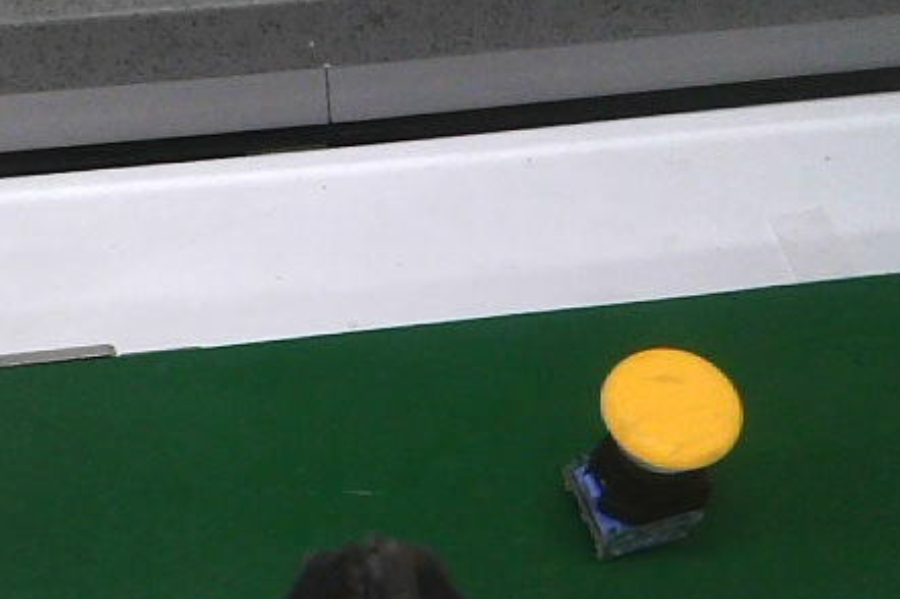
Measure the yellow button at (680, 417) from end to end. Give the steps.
Actual span ≈ 3.9 cm
Endpoints: (623, 360), (719, 457)
Span in pixels = √((719 - 623)² + (457 - 360)²) = 136 px
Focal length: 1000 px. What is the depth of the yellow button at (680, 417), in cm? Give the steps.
Distance = focal length · actual span / span in pixels = 1000 · 3.9 / 136 = 28.7 cm
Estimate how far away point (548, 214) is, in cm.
50.3
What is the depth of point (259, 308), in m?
0.477
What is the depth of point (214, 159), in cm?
52.9
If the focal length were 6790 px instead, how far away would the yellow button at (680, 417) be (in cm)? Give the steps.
Distance = focal length · actual span / span in pixels = 6790 · 3.9 / 136 = 194.7 cm
